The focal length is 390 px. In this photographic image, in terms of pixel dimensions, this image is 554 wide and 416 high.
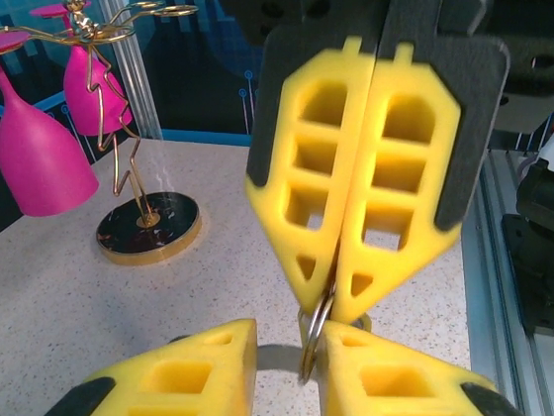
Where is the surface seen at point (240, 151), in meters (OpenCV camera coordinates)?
(-0.074, -0.117, 0.791)

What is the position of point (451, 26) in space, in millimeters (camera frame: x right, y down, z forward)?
(35, -37, 76)

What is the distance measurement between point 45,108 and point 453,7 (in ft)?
2.529

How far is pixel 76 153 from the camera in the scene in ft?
1.354

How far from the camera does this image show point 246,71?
784 millimetres

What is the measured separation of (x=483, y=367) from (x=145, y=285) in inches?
15.82

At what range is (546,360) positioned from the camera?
14.82 inches

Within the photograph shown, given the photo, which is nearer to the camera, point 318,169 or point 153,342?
point 318,169

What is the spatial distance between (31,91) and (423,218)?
76.2 cm

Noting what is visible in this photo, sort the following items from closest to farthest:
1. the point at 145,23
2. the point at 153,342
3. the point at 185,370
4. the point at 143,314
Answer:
the point at 185,370, the point at 153,342, the point at 143,314, the point at 145,23

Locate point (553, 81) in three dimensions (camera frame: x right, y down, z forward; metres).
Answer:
(0.078, -0.036, 0.106)

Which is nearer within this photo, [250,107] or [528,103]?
[528,103]

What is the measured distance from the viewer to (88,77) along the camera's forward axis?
1.429 ft

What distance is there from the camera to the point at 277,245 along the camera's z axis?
3.69 inches

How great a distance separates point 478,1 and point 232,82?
0.778m

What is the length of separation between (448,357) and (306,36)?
39.4 cm

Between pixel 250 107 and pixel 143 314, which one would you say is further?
pixel 250 107

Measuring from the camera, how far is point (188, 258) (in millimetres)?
543

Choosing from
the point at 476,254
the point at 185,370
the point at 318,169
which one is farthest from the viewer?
the point at 476,254

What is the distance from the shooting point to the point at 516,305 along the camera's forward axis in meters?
0.432

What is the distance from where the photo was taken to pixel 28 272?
54.8 centimetres

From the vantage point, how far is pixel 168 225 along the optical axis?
576 mm

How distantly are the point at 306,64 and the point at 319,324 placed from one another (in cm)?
5.9
